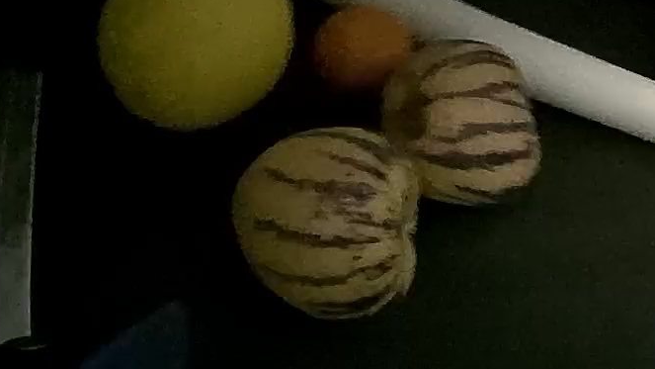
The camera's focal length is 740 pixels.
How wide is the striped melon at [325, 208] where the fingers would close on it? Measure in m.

0.054

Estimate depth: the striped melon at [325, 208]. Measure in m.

0.205

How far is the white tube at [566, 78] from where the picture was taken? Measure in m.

0.279

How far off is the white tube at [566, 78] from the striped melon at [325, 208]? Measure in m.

0.117

